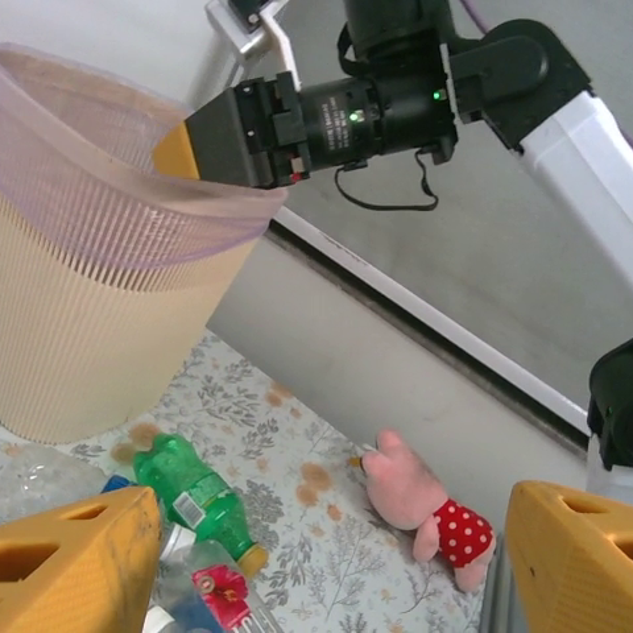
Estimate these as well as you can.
Ignoring the half of the frame that the green bottle at x=186, y=492 is in, which half remains to look at, left or right?
Right
Hit the bin at x=66, y=331 from its right side, as seen in the image: would it move toward the picture's middle?
No
Suppose you stand behind the camera facing the same way. Which shoulder, left or right, is the bin at x=66, y=331 closer to?
Left
